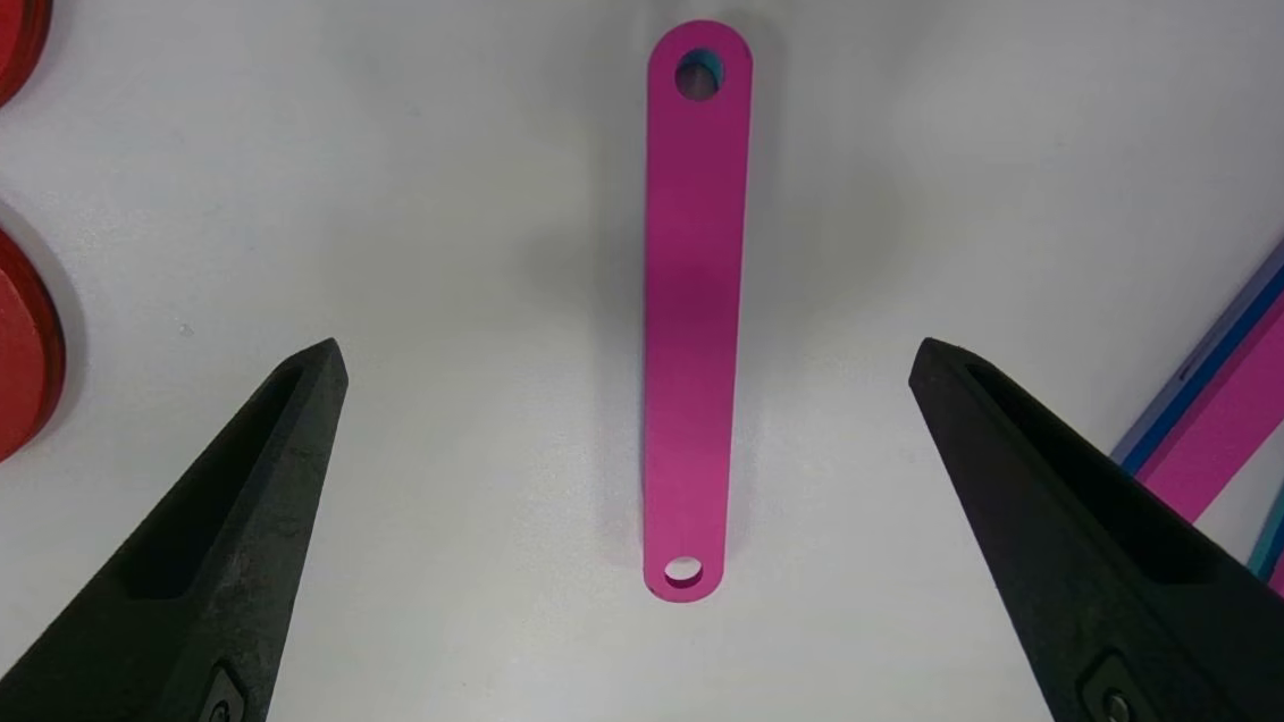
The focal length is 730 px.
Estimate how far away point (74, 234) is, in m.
0.156
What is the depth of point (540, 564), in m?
0.192
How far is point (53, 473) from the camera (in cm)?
17.8
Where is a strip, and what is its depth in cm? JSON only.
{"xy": [694, 309], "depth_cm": 15.7}
